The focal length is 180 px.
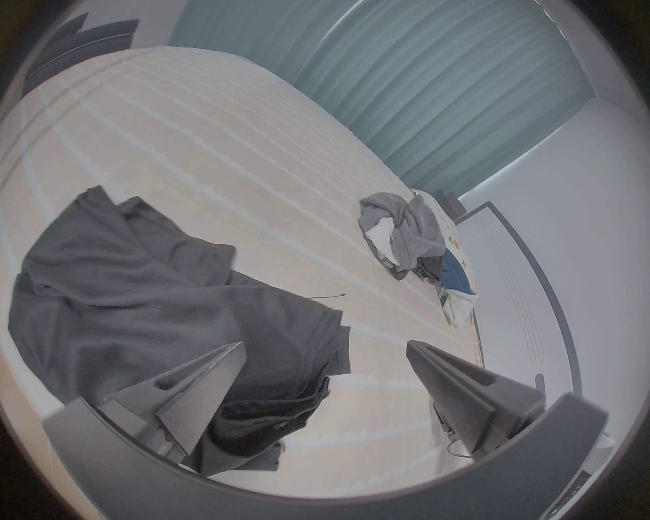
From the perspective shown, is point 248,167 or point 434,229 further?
point 434,229

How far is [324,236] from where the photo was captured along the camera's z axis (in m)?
0.291

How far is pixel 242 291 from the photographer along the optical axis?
0.150 m

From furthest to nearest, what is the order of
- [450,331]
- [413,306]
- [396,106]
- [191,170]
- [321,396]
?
[396,106]
[450,331]
[413,306]
[191,170]
[321,396]

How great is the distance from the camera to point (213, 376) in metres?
0.060

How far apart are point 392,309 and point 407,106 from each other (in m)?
1.445

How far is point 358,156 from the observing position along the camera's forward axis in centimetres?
69.3

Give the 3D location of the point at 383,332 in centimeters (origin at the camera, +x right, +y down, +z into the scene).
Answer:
(10.0, 12.3, 27.5)

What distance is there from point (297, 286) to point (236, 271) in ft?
0.249

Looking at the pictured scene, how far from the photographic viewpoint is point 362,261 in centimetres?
32.9

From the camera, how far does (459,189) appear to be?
50.54 inches

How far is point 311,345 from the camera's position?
171 millimetres

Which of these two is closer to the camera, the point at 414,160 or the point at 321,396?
the point at 321,396

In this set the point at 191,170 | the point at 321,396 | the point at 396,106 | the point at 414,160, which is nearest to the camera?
the point at 321,396

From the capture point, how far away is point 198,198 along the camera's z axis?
179 millimetres

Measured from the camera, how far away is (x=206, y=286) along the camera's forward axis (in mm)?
133

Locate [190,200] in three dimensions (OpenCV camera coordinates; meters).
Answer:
(-0.158, -0.070, 0.171)

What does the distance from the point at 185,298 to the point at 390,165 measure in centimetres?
161.9

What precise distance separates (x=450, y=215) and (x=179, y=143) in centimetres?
166.1

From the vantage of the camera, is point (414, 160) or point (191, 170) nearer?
point (191, 170)

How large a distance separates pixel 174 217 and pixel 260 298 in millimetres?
131

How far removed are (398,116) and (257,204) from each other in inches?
55.91

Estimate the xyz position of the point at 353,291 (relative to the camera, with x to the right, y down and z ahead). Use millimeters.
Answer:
(46, 50, 275)
